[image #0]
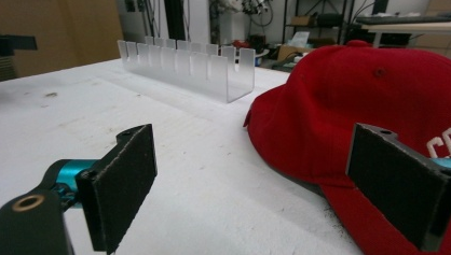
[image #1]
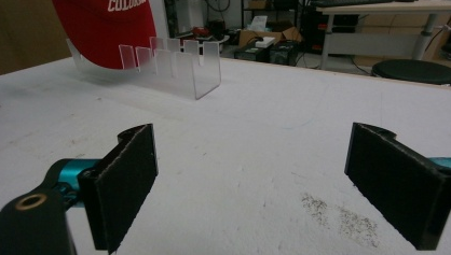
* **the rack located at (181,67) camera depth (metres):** 0.315
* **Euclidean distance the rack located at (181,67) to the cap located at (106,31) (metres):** 0.143
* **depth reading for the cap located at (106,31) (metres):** 0.352
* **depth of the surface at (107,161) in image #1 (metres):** 0.070
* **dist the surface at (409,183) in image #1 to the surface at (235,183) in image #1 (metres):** 0.140
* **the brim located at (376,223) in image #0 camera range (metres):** 0.144
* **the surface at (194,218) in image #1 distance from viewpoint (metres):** 0.169
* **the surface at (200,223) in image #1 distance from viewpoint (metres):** 0.165
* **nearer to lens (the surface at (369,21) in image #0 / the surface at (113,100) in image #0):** surface at (113,100) in image #0
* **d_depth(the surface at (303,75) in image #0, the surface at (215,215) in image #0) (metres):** 0.035
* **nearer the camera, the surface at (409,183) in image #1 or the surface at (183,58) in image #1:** surface at (409,183) in image #1
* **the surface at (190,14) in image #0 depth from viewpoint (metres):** 2.169
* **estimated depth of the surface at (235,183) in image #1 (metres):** 0.197
